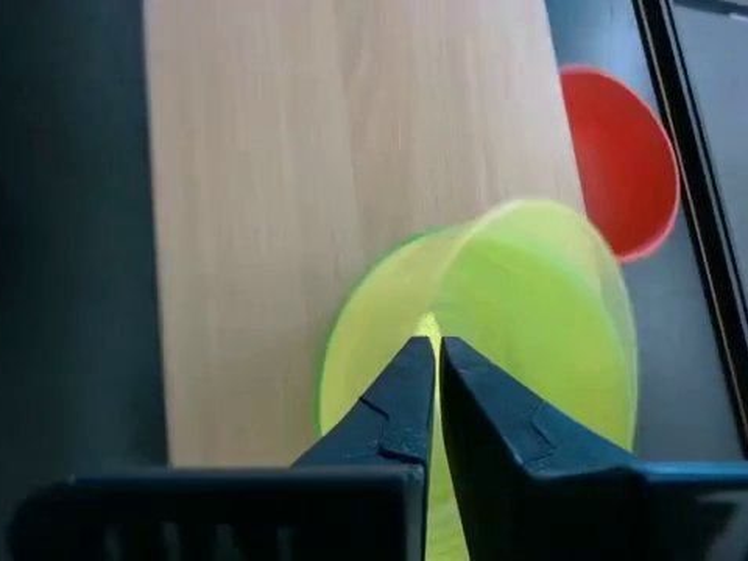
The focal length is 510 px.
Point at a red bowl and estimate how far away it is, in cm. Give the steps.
Pixel: (624, 150)
Opposite edges: (609, 75), (644, 254)
Apparent span = sqrt((644 - 609)^2 + (254 - 75)^2) = 182 px
Real span: about 14.2 cm
Distance = focal length * real span / apparent span = 510 * 14.2 / 182 = 39.8 cm
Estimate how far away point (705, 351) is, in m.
0.476
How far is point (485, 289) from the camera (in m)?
0.150
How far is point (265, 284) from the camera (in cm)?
18.6
